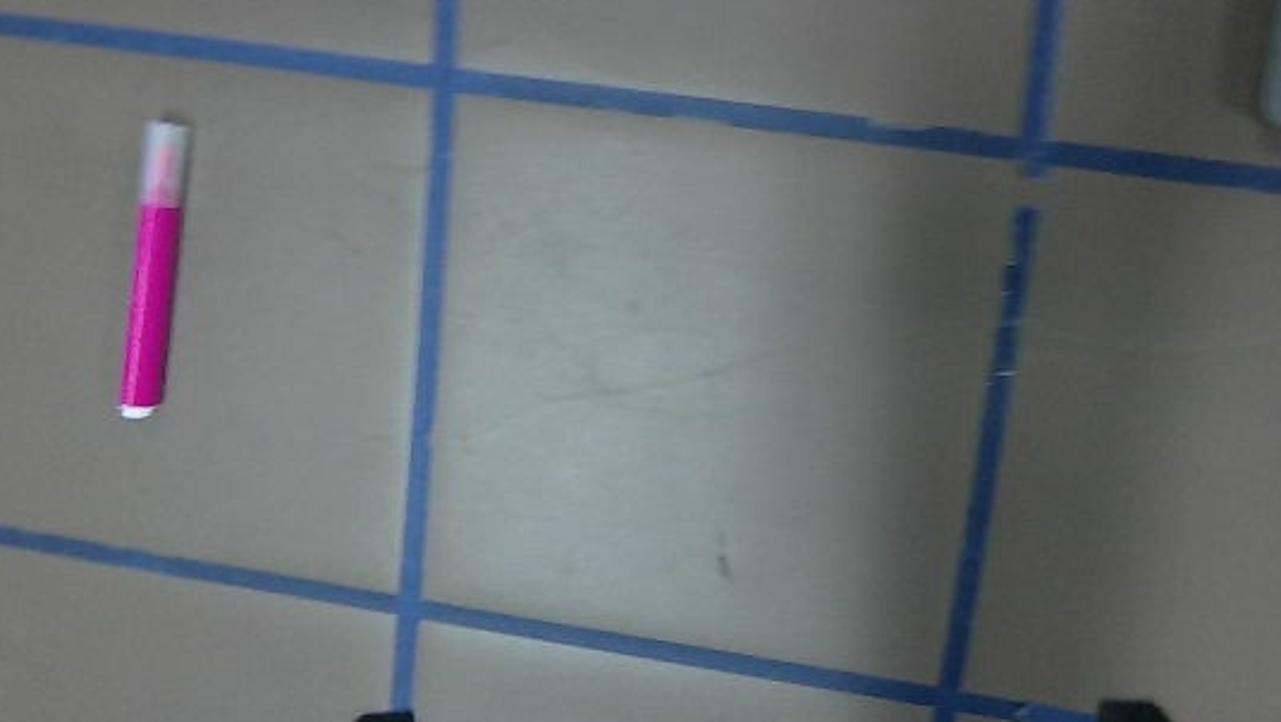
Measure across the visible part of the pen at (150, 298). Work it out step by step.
Physical size ≈ 13.1 cm
Edges: (139, 416), (168, 123)
Size in the image = sqrt((168 - 139)^2 + (416 - 123)^2) = 294 px
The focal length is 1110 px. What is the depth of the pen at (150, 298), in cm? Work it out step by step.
Distance from the camera = focal length * physical size / size in the image = 1110 * 13.1 / 294 = 49.5 cm
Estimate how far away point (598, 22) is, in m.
0.453
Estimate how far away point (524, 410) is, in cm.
48.6
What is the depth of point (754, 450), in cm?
47.7
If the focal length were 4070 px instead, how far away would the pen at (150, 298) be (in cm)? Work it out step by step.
Distance from the camera = focal length * physical size / size in the image = 4070 * 13.1 / 294 = 181.4 cm
